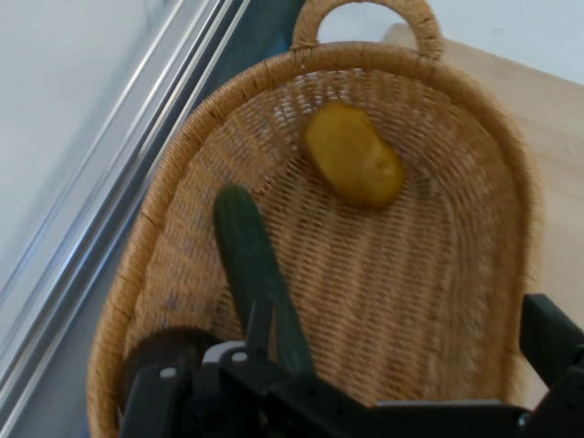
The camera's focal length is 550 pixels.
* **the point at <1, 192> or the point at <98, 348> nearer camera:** the point at <98, 348>
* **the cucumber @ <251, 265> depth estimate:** 39.0 cm
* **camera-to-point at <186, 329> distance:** 38.7 cm
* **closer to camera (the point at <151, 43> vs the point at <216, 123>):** the point at <216, 123>
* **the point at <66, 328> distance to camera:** 47.3 cm
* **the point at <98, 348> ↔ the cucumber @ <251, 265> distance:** 11.3 cm
